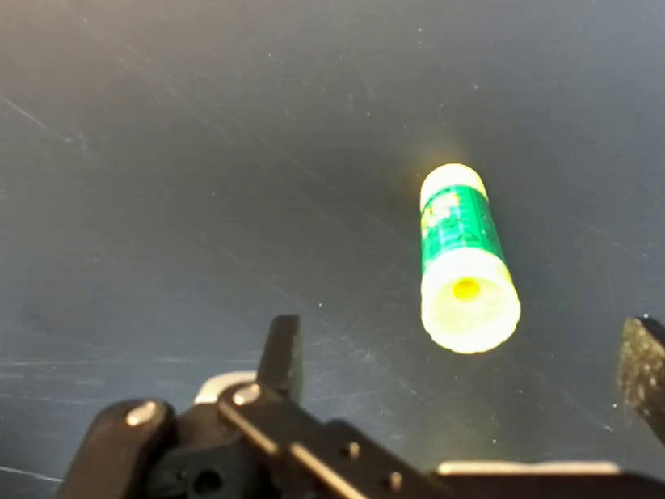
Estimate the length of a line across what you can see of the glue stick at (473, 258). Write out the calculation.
True span ≈ 2.9 cm
Edge pixels: (421, 258), (504, 258)
Span in pixels = 504 - 421 = 83 px
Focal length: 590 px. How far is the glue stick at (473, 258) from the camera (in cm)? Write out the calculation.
Depth = focal length · true span / span in pixels = 590 · 2.9 / 83 = 20.6 cm
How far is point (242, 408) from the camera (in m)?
0.110
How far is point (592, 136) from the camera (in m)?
0.271
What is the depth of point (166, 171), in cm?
29.9
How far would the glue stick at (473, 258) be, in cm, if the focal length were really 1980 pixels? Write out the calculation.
Depth = focal length · true span / span in pixels = 1980 · 2.9 / 83 = 69.2 cm
